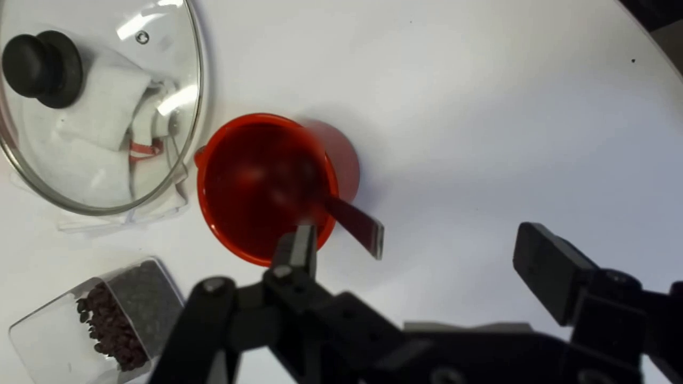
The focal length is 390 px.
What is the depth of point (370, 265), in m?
0.303
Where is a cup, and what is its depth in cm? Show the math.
Location: (271, 161)
Edge pixels: (201, 208), (357, 157)
Span in pixels = sqrt((357 - 201)**2 + (208 - 157)**2) = 164 px
Physical span ~ 11.0 cm
Distance from the camera = focal length * physical span / span in pixels = 390 * 11.0 / 164 = 26.2 cm
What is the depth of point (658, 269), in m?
0.244
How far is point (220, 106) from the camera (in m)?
0.316
